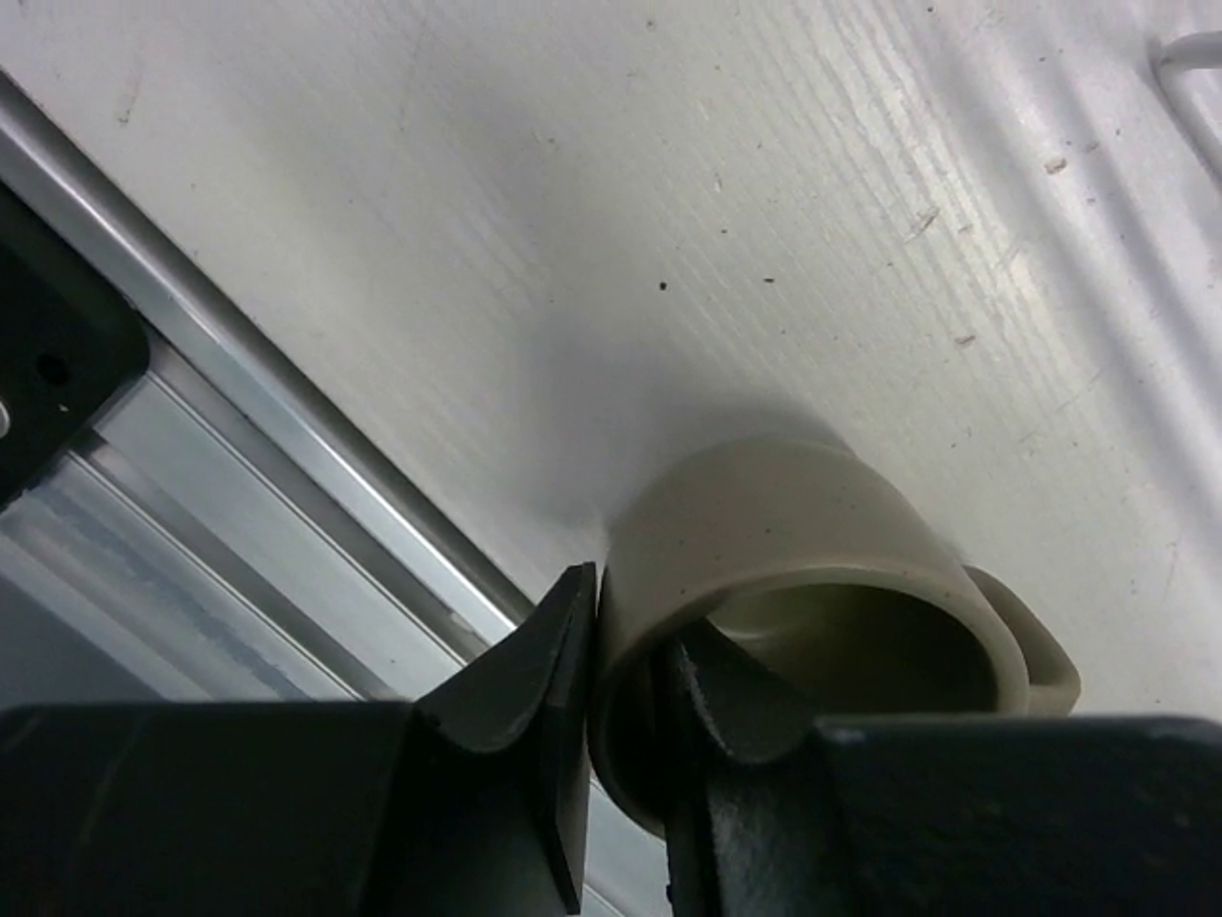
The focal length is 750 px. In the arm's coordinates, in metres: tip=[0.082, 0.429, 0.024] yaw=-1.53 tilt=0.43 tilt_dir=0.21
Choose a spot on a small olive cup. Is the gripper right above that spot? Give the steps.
Small olive cup: pixel (802, 526)
Going straight down, the gripper lands at: (619, 560)
Error right in the image ≈ 0.029 m
Error up in the image ≈ 0.026 m
Image right, in the arm's axes = (cos(yaw), sin(yaw)) = (cos(-1.53), sin(-1.53)) = (0.041, -0.999)
Image up, in the arm's axes = (-sin(yaw), cos(yaw)) = (0.999, 0.041)
Move = error right * image right + error up * image up = 0.029 * (0.041, -0.999) + 0.026 * (0.999, 0.041) = (0.027, -0.028) m
New position = tip + move = (0.082, 0.429) + (0.027, -0.028) = (0.109, 0.401) m
Length of the move = sqrt(0.027^2 + (-0.028)^2) = 0.039 m
Lined up (within 0.02 m)? 0.039 >= 0.02, so no
